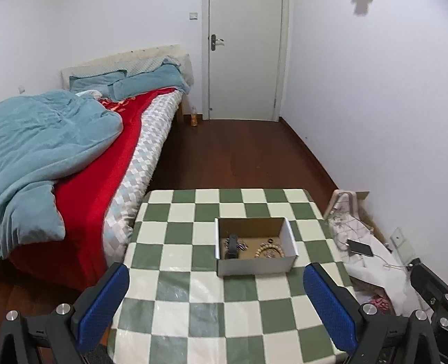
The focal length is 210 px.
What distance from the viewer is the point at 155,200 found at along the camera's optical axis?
66.0 cm

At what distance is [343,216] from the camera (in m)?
0.962

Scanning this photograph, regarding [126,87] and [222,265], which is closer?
[222,265]

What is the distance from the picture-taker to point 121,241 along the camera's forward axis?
1.763 ft

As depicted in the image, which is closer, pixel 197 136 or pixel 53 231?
pixel 53 231

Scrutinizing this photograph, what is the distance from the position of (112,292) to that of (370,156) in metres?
1.323

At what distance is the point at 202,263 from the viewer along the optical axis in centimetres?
48.5

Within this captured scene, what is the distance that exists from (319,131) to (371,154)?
681 mm

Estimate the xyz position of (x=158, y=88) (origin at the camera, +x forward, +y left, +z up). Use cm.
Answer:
(180.8, 60.3, 89.2)

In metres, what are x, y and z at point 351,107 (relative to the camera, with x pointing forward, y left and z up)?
(1.166, -0.836, 0.509)

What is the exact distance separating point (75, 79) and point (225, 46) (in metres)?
1.786

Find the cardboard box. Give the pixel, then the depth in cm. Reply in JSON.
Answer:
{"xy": [253, 267], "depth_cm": 44.1}

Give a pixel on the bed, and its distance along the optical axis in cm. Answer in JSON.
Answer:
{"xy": [50, 160], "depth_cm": 56.8}

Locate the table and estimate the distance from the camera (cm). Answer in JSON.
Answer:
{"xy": [200, 317], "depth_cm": 37.2}

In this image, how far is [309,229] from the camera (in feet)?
1.914

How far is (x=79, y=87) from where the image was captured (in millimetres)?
1869

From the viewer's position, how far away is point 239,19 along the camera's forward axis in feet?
5.976

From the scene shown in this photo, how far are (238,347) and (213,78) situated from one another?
7.956 ft

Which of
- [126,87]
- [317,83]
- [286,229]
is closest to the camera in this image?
[286,229]

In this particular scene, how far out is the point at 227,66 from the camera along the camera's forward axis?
84.65 inches
